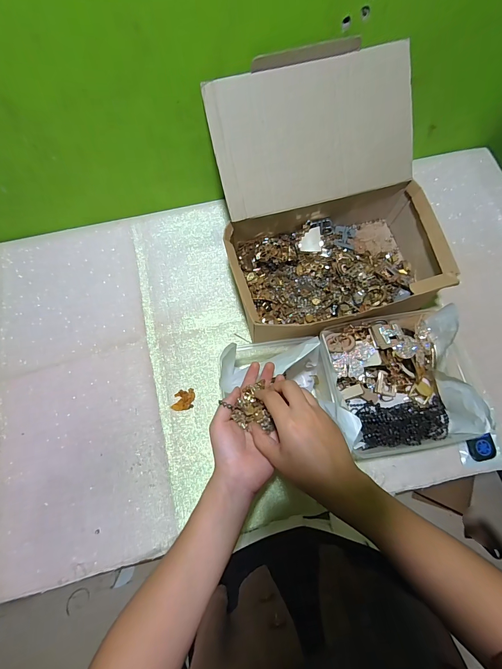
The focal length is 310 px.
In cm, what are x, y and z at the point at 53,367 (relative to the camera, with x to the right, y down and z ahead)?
(-34.4, 5.7, 54.2)

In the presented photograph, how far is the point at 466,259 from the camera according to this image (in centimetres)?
57.7

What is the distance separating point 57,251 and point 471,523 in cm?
139.8

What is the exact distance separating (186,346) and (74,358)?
0.196 meters

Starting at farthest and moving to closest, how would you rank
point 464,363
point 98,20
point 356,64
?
point 464,363, point 356,64, point 98,20

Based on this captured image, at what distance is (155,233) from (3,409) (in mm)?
407

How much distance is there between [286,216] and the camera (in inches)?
20.86

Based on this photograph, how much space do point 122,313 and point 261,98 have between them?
41.2cm

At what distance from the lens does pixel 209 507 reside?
1.045 ft

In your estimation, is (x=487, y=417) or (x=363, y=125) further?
(x=363, y=125)

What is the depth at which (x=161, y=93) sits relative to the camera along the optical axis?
0.448m

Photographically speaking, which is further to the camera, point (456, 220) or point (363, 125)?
point (456, 220)

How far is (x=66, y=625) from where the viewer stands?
0.977 metres

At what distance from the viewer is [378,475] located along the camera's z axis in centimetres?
47.1

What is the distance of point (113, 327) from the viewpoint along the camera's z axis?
560 millimetres

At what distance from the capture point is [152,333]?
0.553 m

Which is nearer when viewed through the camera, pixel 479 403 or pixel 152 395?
pixel 479 403

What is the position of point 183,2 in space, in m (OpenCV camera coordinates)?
(-0.083, -0.410, 0.383)

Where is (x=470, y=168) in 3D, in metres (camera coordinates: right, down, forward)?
(0.446, -0.338, 0.633)

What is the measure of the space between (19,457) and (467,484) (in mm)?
1243

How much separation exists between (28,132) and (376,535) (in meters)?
0.654

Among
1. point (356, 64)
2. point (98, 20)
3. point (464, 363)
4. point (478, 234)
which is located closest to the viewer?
point (98, 20)

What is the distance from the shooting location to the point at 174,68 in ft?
1.410
